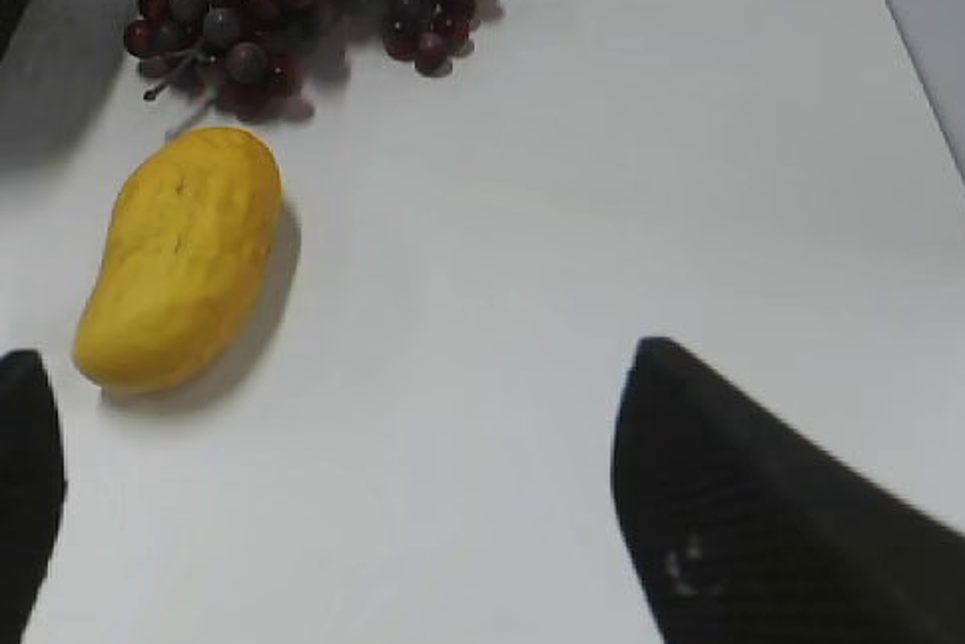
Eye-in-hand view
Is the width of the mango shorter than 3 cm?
no
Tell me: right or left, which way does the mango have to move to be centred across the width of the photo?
right
